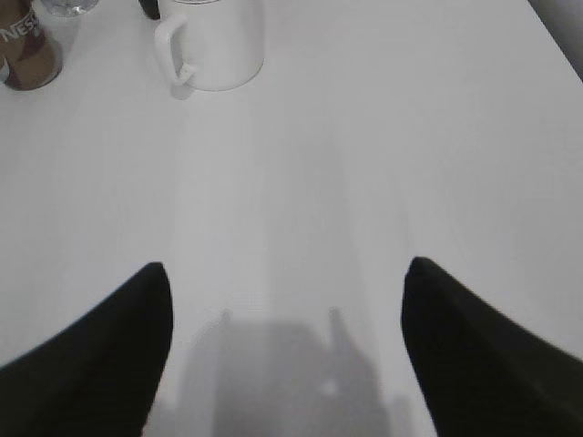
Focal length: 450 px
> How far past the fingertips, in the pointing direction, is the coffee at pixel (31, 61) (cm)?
30.4
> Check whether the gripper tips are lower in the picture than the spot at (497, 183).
yes
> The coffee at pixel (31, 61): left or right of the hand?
left
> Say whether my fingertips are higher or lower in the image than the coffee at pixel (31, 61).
lower
